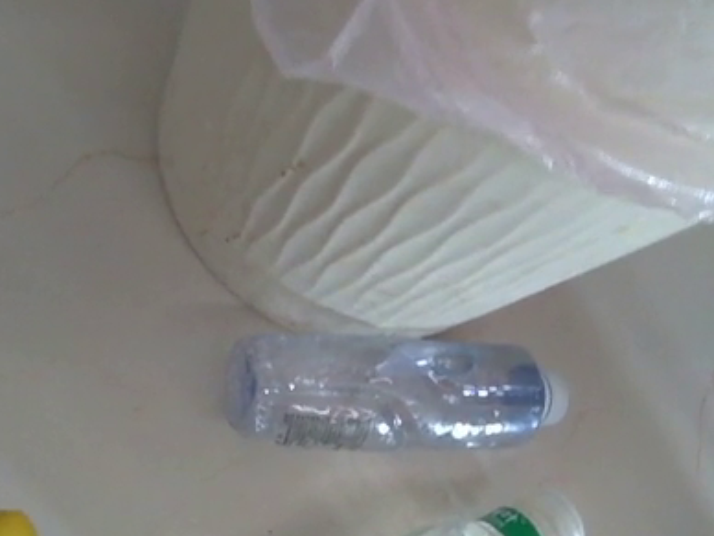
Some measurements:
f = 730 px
camera-to-spot at pixel <438, 0> distance	15.8 cm.
the bluish crumpled bottle at <387, 391> vs the bin at <387, 216> nearer	The bin.
camera range to the table at <2, 354>	30.9 cm.
the bluish crumpled bottle at <387, 391> distance from the spot at pixel <120, 321>	12.8 cm.
lens-to-spot at pixel <368, 203> distance	25.5 cm.
the spot at pixel <402, 466> depth estimate	37.6 cm.
